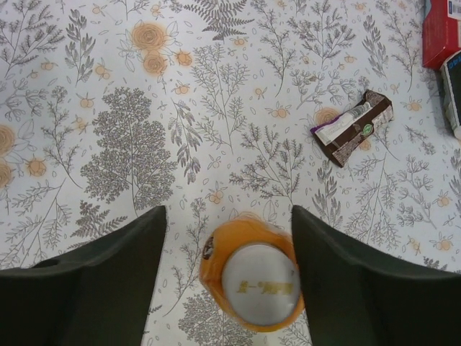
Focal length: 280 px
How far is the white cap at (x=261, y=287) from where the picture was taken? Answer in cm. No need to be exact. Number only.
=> 12
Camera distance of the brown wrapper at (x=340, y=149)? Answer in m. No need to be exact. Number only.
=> 0.35
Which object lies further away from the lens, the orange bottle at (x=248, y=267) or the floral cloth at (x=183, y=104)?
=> floral cloth
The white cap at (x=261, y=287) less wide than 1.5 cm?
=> no
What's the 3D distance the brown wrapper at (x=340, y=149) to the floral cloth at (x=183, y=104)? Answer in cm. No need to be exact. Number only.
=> 20
